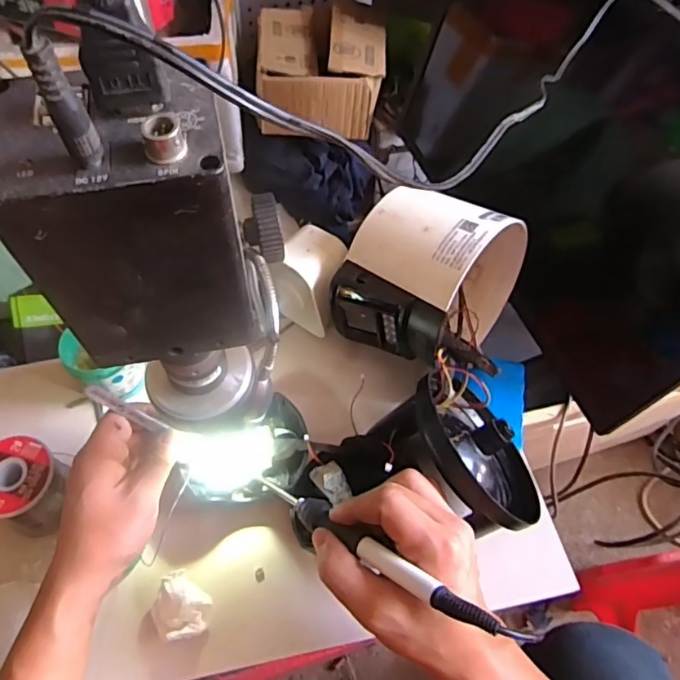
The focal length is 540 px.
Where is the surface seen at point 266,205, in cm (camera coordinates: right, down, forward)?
(-4.9, -8.7, 35.1)

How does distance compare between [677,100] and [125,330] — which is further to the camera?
[677,100]

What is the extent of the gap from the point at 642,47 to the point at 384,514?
1442mm

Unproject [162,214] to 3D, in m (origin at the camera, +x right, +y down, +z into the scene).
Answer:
(-0.049, -0.034, 0.147)

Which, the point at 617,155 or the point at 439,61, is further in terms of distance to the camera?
the point at 617,155

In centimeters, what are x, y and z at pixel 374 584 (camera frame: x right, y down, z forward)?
(2.0, 14.3, 31.9)

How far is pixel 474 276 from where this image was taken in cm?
54.3

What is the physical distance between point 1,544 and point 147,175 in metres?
0.42

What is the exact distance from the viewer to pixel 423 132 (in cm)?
102.3

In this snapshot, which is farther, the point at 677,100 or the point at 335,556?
the point at 677,100

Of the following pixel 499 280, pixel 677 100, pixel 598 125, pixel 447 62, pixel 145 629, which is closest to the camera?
pixel 145 629

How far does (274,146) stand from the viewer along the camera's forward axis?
3.031ft

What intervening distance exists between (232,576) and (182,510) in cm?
6.8

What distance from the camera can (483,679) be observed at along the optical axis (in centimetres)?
32.2

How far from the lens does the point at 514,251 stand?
508 mm

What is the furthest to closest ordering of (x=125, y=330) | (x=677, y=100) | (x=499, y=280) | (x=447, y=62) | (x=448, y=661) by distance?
(x=677, y=100) > (x=447, y=62) > (x=499, y=280) > (x=448, y=661) > (x=125, y=330)

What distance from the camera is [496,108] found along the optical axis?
3.541ft

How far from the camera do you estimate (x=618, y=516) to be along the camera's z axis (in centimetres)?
93.2

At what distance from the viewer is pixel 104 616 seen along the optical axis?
16.35 inches

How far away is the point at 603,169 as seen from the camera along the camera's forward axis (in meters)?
1.10

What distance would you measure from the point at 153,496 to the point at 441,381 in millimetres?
239

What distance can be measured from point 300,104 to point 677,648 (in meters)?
1.00

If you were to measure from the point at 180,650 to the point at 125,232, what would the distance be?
1.240 feet
